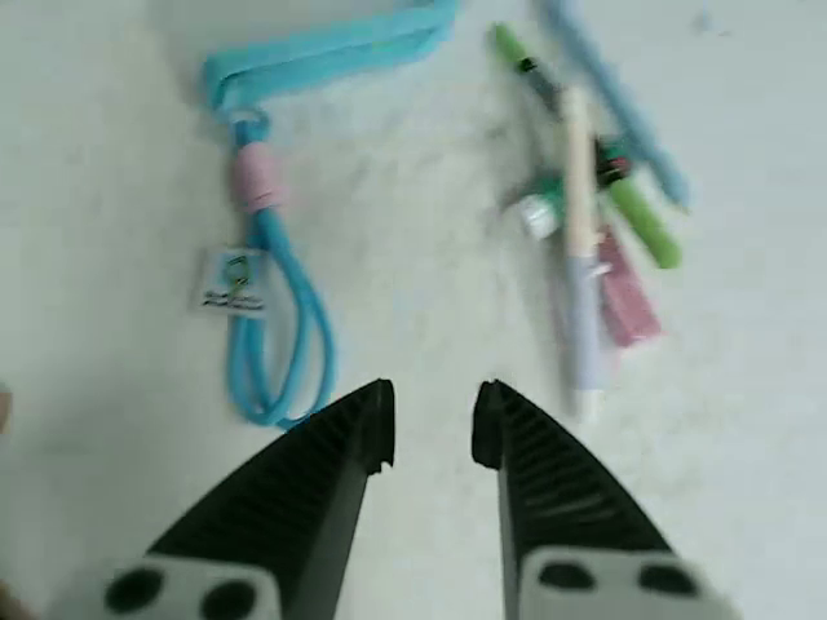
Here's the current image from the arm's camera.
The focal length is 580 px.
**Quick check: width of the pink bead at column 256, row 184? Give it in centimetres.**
Around 2 cm across.

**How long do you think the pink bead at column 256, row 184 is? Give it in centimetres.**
I'd say 3 cm.

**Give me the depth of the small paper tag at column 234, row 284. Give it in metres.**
About 0.24 m.

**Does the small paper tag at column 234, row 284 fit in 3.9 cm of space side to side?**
Yes.

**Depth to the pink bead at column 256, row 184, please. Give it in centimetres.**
Its depth is about 24 cm.

